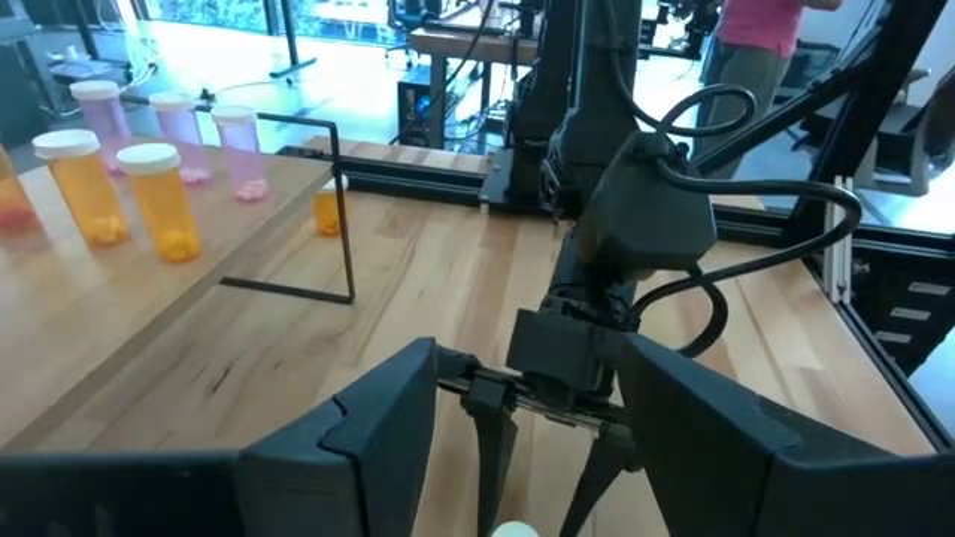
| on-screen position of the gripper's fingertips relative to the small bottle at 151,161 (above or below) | below |
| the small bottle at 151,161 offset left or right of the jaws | left: 174mm |
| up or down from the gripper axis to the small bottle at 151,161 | up |
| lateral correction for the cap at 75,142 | left |
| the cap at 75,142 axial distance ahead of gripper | 160mm |
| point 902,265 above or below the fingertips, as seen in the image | above |
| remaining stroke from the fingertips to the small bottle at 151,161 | 144mm |
